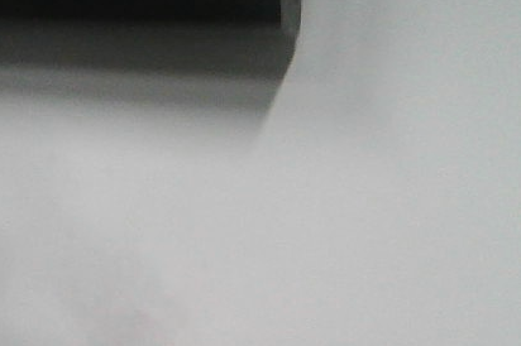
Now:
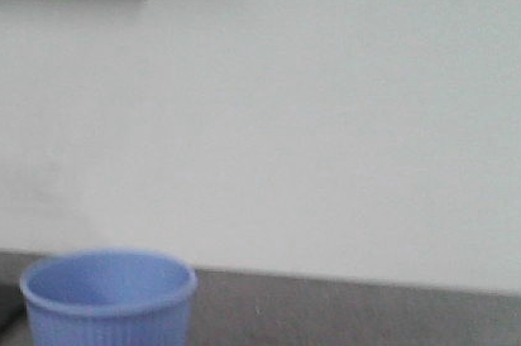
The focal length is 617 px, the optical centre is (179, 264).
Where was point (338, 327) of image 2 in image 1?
out of view
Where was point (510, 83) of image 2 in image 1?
out of view
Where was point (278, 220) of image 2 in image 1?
out of view
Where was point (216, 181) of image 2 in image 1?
out of view
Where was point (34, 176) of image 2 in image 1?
[121, 327]
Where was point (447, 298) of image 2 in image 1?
out of view
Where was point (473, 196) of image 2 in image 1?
out of view
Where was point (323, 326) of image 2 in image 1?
out of view
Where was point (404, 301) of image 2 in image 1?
out of view
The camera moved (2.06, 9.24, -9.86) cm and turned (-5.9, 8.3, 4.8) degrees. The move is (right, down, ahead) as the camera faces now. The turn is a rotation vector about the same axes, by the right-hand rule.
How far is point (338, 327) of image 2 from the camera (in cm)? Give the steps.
Match in image 1: out of view, so can't triangulate
Depth ≈ 48.6 cm
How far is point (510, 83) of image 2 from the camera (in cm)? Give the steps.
Match in image 1: out of view, so can't triangulate
Depth ≈ 50.2 cm
